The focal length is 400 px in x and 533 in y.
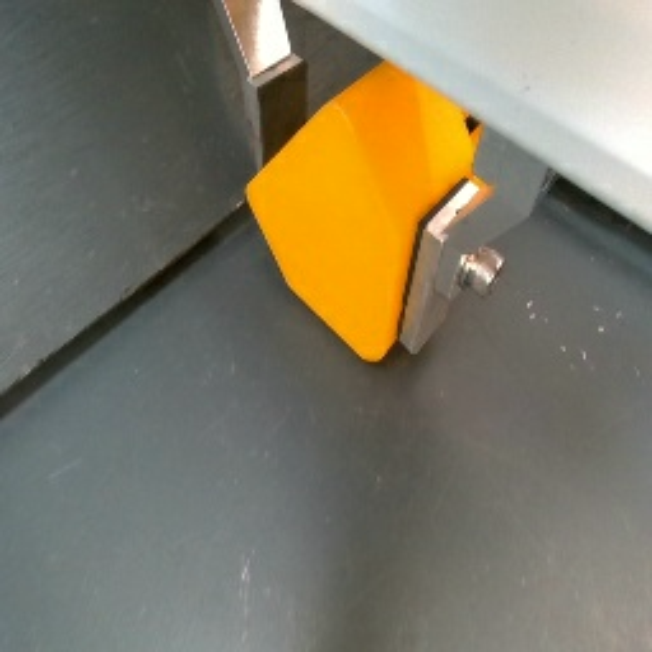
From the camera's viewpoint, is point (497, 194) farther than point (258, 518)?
No

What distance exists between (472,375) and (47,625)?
14.0cm

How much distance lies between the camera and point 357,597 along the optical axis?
0.354ft

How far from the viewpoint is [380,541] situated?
11.4 centimetres

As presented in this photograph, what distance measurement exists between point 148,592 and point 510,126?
0.397 ft

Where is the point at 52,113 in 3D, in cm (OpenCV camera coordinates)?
(-9.3, -5.6, 13.8)

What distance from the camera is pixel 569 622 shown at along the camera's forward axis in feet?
0.34

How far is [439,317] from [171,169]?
0.11 metres

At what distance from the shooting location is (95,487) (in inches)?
4.91

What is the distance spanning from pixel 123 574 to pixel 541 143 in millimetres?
128

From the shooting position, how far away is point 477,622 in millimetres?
104

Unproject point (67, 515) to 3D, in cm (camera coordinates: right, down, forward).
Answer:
(-7.7, 4.3, 12.1)

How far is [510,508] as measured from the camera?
0.12 metres

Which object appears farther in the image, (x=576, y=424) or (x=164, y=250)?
(x=164, y=250)

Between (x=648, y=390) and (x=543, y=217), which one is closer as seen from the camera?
(x=648, y=390)

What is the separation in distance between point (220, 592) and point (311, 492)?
33mm

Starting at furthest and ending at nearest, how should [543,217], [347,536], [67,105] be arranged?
1. [543,217]
2. [67,105]
3. [347,536]

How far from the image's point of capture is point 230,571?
0.11 metres

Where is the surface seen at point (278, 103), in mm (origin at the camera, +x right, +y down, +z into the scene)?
(-15, -63, 148)

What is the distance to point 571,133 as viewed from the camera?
0.193 ft

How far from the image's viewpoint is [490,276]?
10.2cm

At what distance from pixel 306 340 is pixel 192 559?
6.6 cm

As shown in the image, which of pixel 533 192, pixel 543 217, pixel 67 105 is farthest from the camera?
pixel 543 217
